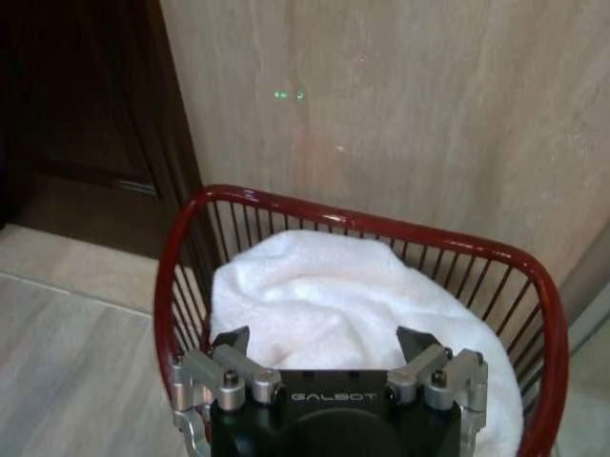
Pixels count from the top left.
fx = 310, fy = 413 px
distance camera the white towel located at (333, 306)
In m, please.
0.341 m
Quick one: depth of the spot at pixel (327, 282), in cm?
35.6 cm
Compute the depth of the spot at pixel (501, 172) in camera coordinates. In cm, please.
36.0 cm
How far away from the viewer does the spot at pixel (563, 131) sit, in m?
0.320 m
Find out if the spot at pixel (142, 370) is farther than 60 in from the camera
No
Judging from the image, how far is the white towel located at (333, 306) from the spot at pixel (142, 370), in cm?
55.3 cm
